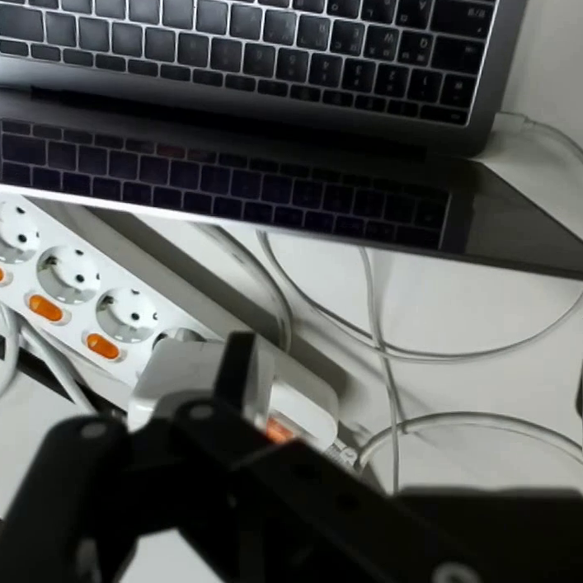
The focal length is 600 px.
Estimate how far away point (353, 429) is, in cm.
46.4
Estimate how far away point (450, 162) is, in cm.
34.0
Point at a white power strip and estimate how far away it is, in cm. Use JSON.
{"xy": [87, 287], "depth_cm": 39.1}
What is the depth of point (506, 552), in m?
0.08
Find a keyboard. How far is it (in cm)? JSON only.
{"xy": [369, 49], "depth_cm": 34.1}
